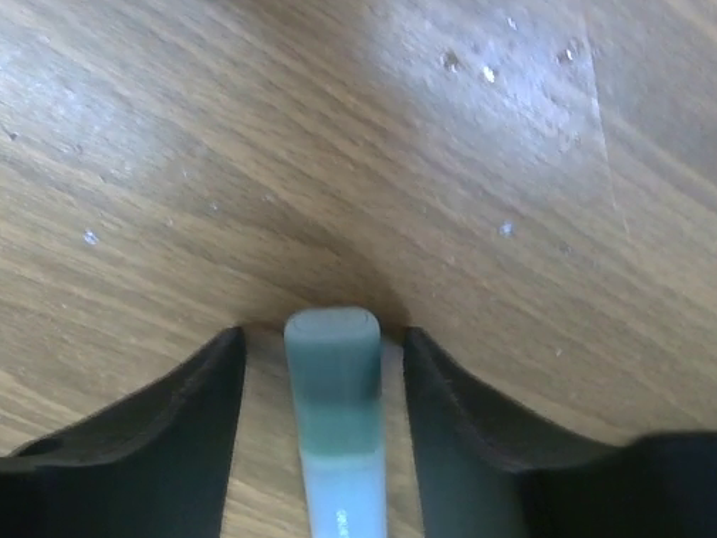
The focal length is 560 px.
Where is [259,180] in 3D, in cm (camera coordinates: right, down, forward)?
(-2.4, -2.1, 13.3)

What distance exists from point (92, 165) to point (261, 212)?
0.134ft

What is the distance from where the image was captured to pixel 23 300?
0.469ft

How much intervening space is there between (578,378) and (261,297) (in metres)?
0.095

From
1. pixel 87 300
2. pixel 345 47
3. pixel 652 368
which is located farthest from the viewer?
pixel 652 368

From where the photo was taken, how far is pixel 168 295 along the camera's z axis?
145 mm

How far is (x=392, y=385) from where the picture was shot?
0.162m

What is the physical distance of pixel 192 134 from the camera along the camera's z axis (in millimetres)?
127

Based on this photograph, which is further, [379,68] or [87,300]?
[87,300]

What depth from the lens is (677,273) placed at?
15.0 centimetres

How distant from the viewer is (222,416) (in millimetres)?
119

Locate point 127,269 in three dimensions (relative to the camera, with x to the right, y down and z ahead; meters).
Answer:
(-0.059, 0.000, 0.141)

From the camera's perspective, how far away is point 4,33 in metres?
0.115

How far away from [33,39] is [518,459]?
12.4cm

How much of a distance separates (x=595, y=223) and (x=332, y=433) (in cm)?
8.6

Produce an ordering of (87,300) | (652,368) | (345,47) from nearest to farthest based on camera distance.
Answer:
(345,47) < (87,300) < (652,368)

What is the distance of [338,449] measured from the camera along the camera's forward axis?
0.487 feet

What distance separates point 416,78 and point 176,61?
53 mm

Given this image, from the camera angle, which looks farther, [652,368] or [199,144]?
[652,368]

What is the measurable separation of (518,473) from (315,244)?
9.8 cm

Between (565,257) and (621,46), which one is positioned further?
(565,257)

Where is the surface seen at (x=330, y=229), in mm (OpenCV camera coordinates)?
(-7, -10, 139)

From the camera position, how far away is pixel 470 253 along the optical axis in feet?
0.474
